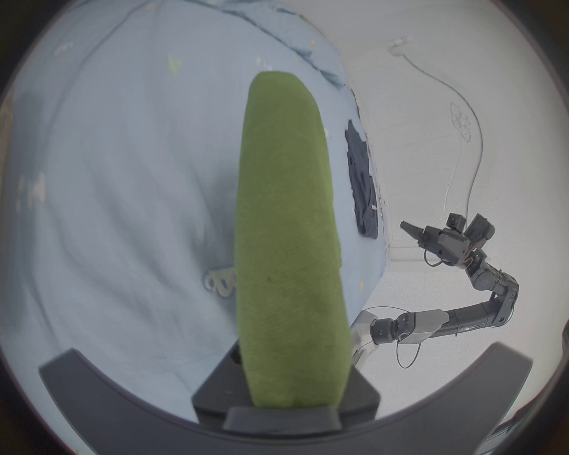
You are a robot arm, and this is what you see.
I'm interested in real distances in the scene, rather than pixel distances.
I'd like to know the distance between point (359,266) and point (210,102). No need to be exact.
My estimate is 21 inches.
How far from point (390,337) is point (195,140)? No need to be exact.
~25 inches
Tell me the distance from the viewpoint to point (195,140). No need to be exact.
Around 6 inches.
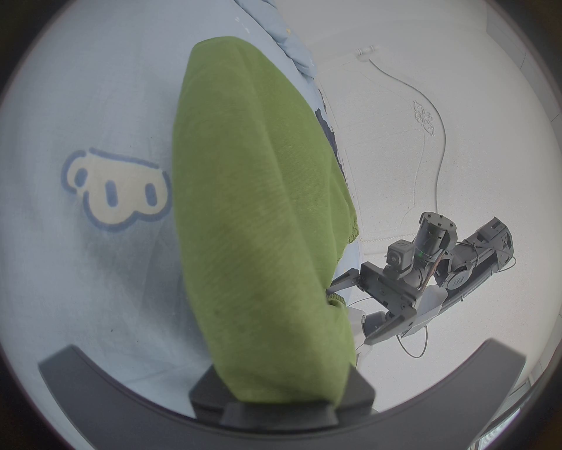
I'd like to know the distance between point (417,172) and point (154,220). No need to be exact.
My estimate is 38 inches.
How far from point (418,198) is point (360,114)? No need to be exact.
~22 inches
Tell me the distance from the viewpoint to point (418,198). No need to be exact.
Around 23 inches.
